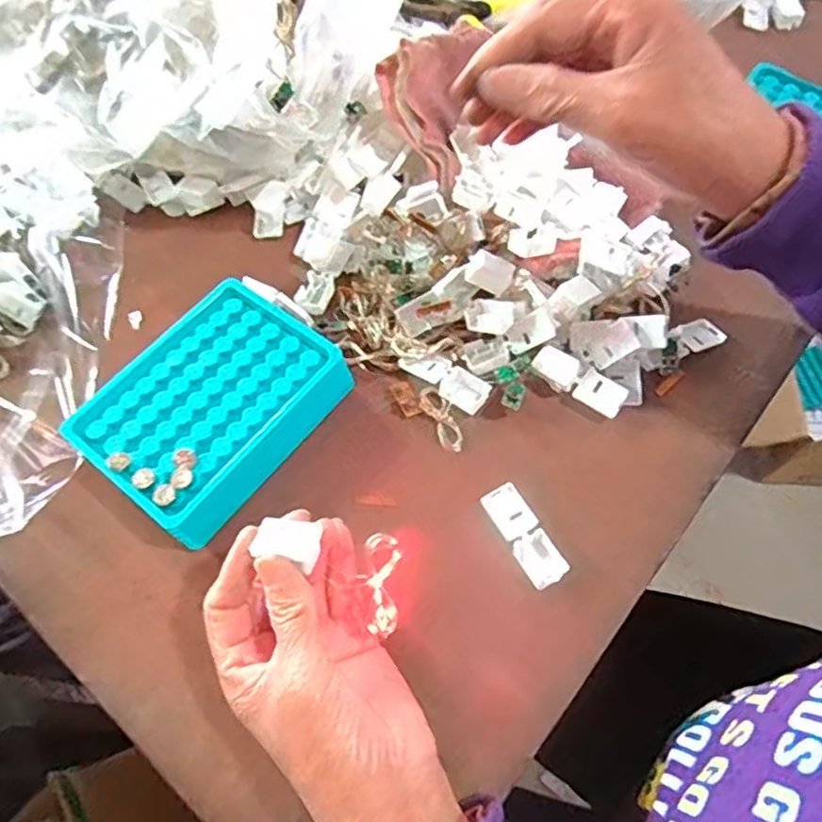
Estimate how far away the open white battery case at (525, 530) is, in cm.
34.3
